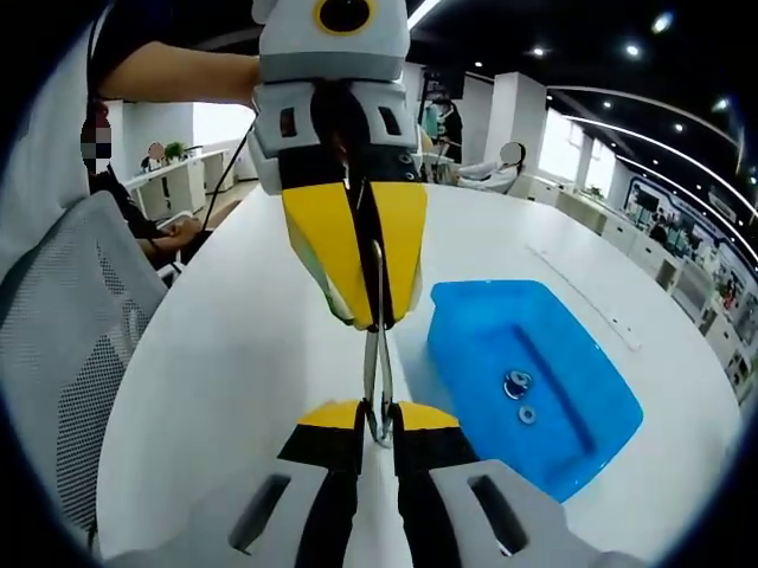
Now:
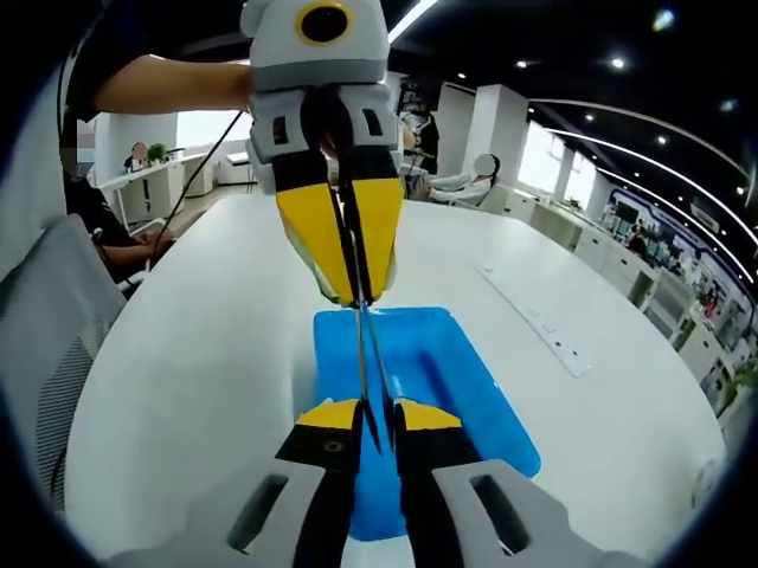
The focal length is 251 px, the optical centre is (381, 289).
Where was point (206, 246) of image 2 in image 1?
[254, 228]
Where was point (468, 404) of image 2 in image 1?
[567, 372]
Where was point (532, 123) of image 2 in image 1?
[550, 111]
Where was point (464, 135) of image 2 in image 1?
[485, 124]
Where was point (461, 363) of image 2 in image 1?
[560, 333]
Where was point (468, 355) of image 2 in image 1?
[568, 323]
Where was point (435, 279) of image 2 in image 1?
[501, 259]
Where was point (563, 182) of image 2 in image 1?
[583, 170]
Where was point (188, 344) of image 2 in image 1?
[256, 330]
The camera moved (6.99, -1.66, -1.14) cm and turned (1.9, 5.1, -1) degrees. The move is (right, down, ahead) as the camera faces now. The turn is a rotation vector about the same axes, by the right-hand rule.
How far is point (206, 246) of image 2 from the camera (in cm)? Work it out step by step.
In image 1: (254, 228)
Lens distortion: too large to triangulate
Estimated depth ≈ 35.9 cm
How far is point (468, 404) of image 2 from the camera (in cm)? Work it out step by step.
In image 1: (567, 372)
Lens distortion: too large to triangulate
Estimated depth ≈ 18.0 cm
